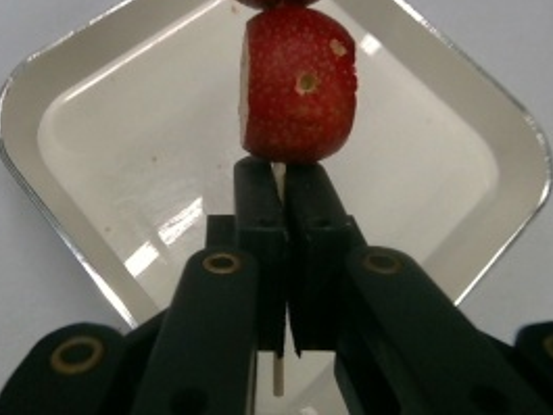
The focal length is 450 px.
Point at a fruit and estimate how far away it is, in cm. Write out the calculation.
Position in the image: (299, 49)
Endpoints: (298, 7), (298, 161)
Apparent size = 161 − 7 = 154 px
True size ≈ 3.2 cm
Distance = focal length × true size / apparent size = 450 × 3.2 / 154 = 9.4 cm
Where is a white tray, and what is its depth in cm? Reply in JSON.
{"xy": [117, 121], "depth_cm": 16.2}
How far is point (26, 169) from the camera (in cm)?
14.1
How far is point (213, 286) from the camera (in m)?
0.07
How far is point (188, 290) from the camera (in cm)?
6.6
